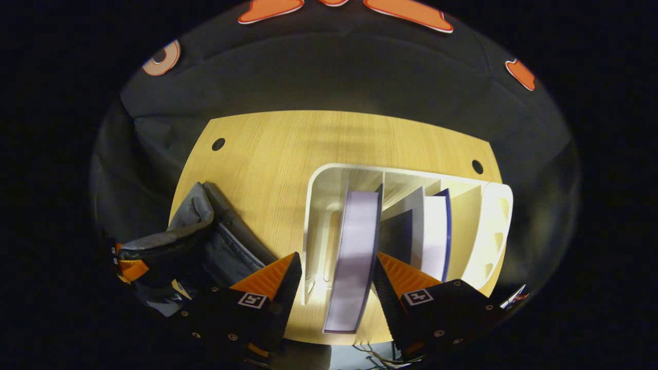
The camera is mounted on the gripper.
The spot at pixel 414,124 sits seventeen inches from the camera.
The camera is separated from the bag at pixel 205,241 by twelve inches.
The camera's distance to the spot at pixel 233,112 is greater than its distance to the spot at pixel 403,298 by fourteen inches.
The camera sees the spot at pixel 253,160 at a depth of sixteen inches.
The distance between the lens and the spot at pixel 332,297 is four inches.
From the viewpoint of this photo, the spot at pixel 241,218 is fourteen inches away.
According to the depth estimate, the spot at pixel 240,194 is fifteen inches from the camera.
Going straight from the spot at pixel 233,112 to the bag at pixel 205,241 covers eighteen inches.
